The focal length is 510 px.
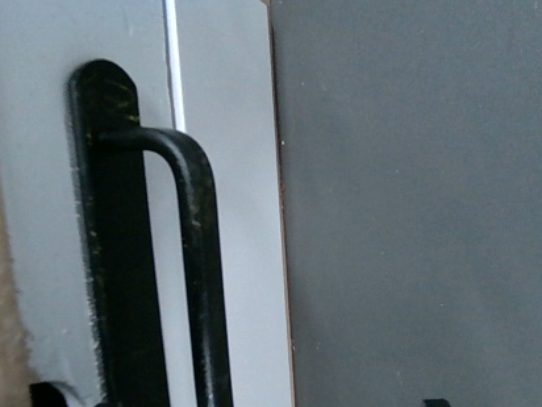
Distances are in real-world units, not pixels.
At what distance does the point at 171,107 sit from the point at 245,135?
0.216 ft

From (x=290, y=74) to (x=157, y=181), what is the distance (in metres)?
0.15

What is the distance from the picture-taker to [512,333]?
27.2 cm

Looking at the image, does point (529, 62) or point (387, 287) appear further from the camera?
point (387, 287)

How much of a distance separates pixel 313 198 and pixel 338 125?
4.5 centimetres

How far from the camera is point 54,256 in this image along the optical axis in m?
0.14

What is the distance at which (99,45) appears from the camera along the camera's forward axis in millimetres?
164

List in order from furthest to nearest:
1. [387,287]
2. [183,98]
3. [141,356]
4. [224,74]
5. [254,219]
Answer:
[387,287], [254,219], [224,74], [183,98], [141,356]

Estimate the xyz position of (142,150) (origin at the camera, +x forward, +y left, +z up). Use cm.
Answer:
(16.0, 3.9, 1.6)

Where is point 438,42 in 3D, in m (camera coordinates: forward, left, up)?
(0.273, -0.090, 0.086)

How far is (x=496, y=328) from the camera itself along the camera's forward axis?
0.28m

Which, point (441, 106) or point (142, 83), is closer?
point (142, 83)

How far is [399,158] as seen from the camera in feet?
0.94

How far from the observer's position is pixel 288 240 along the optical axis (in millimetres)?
316

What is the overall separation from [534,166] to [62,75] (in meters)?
0.23

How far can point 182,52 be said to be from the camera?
0.21 metres

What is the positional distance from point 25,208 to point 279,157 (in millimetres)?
190

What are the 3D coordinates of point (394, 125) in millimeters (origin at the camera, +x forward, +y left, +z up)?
(286, -69, 43)

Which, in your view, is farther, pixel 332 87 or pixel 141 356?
pixel 332 87

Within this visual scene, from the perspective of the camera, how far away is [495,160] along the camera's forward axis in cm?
26.8

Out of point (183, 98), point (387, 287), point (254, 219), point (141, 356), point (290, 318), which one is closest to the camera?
point (141, 356)

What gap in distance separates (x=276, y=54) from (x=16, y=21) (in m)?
0.19

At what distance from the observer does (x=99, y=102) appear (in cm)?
16.1
